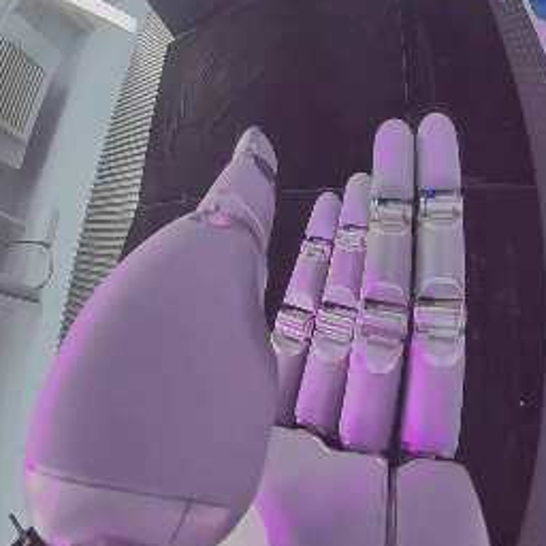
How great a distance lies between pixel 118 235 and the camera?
3.885 ft

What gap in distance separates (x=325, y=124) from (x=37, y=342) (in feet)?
5.842

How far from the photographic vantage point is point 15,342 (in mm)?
1425

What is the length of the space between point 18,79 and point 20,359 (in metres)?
1.558

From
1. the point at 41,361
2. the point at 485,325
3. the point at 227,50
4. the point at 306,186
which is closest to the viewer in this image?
the point at 485,325

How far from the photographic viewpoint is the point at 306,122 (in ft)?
2.793

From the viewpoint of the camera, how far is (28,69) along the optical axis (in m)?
1.361

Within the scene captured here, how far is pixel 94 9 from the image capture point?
3.924 feet

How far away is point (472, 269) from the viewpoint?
62.0cm

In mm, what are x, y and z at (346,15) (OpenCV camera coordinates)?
(278, -708, 843)

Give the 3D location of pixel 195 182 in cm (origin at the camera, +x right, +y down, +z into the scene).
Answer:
(-28.3, -26.7, 101.1)

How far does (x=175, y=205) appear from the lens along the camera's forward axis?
1.035 metres

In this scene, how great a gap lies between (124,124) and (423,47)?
140.0 cm

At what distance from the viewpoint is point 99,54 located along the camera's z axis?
1628mm

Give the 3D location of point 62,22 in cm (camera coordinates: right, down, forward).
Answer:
(-171.7, -170.4, 164.3)

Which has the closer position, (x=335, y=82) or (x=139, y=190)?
(x=335, y=82)

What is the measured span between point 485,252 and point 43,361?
1.982 m

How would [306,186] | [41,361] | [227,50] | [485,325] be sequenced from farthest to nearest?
1. [41,361]
2. [227,50]
3. [306,186]
4. [485,325]

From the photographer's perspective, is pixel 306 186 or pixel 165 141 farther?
pixel 165 141

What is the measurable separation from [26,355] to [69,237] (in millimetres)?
704

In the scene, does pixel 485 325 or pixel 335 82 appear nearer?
pixel 485 325

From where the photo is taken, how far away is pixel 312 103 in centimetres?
85.1

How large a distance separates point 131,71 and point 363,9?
132.7 centimetres
